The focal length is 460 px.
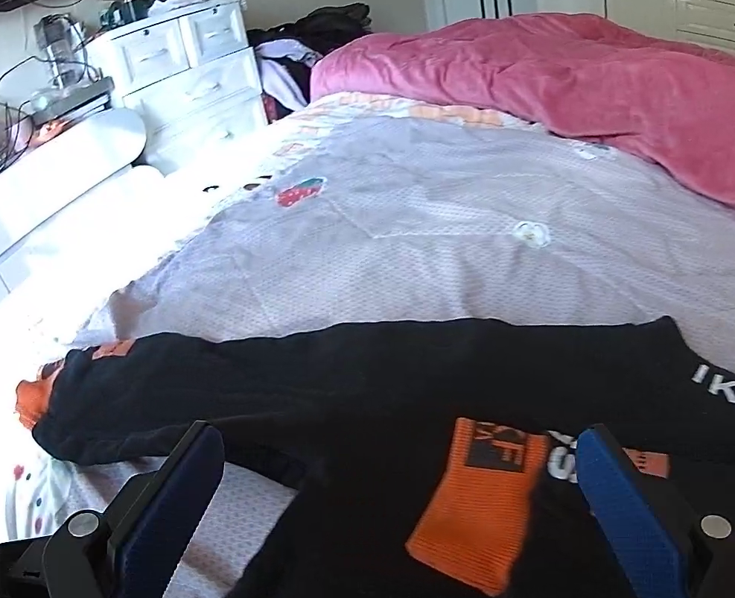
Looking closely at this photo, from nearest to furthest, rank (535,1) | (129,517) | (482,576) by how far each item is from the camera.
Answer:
(129,517), (482,576), (535,1)

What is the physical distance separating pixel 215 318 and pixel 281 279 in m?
0.07

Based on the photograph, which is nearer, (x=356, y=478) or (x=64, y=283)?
(x=356, y=478)

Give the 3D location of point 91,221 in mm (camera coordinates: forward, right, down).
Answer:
(1108, -778, -218)

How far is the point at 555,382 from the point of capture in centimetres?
25.5

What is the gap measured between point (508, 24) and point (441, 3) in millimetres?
2139

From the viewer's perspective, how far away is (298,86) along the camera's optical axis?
1559 millimetres

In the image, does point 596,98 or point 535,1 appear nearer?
point 596,98

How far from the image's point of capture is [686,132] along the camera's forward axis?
1.357ft

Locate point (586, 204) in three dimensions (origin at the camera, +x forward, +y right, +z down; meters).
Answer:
(0.410, 0.215, -0.094)

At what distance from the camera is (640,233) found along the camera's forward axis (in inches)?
14.27

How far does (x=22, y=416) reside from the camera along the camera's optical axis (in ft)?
0.99

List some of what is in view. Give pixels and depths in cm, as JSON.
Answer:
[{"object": "small black sweater", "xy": [403, 560], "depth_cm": 19.0}, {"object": "pink quilt", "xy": [701, 112], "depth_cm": 39.7}, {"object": "pale lilac sheet", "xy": [478, 231], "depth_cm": 40.1}]

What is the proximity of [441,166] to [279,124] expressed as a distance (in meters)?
0.46

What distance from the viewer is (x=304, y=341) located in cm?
32.3

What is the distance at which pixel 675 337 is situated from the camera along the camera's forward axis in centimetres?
25.3

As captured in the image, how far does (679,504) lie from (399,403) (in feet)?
0.65

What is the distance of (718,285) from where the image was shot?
294 mm
